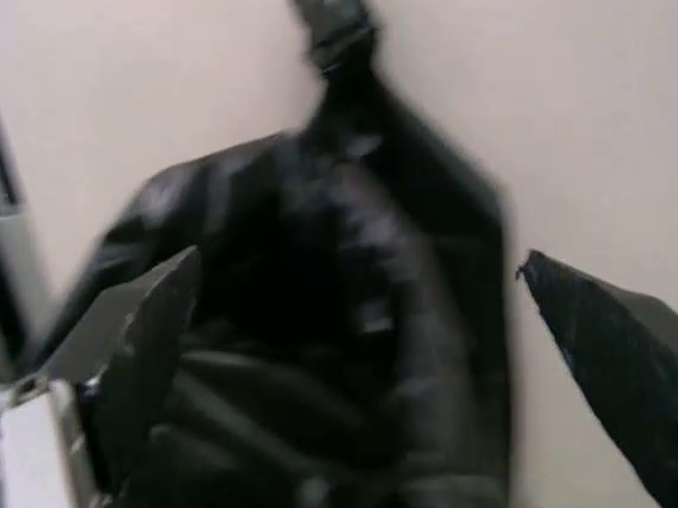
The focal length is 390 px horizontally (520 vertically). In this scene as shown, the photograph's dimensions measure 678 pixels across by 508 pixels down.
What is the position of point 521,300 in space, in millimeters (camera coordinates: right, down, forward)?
(187, 36, 404)

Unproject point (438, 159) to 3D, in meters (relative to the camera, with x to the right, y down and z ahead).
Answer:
(0.089, -0.064, 0.354)

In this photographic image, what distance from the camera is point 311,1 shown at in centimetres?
35.6

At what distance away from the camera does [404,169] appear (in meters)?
0.37

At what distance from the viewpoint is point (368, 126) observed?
387 millimetres

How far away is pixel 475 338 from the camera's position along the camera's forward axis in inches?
14.59

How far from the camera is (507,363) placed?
0.36 meters

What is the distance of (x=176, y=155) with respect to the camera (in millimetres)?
498

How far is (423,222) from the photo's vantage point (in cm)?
37.2

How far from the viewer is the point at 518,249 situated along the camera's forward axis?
0.39 m

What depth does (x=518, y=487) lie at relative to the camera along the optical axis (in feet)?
1.50

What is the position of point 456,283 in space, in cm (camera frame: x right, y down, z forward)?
(10.8, 2.1, 36.6)
